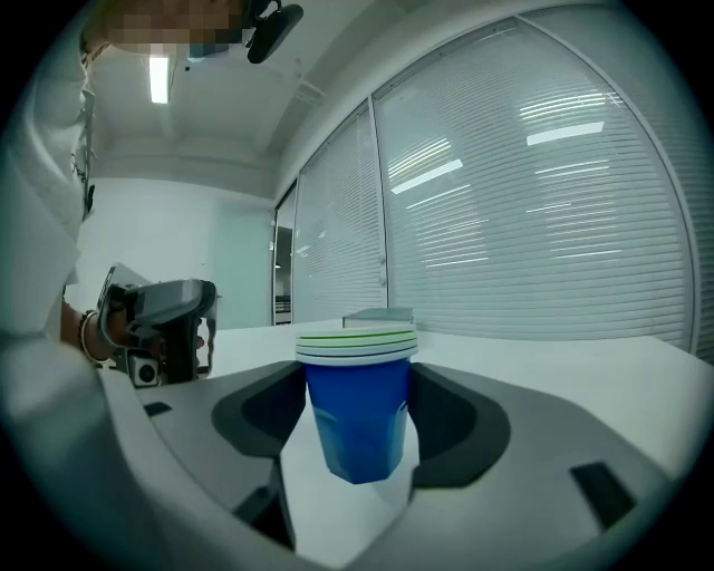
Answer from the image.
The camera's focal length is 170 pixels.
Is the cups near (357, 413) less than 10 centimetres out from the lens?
Yes
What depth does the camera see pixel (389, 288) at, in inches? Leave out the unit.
28.4
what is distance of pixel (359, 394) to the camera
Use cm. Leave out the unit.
6.7
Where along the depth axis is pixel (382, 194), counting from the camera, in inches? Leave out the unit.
30.0
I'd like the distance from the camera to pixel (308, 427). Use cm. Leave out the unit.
14.6
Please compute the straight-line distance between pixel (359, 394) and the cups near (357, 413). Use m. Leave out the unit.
0.011
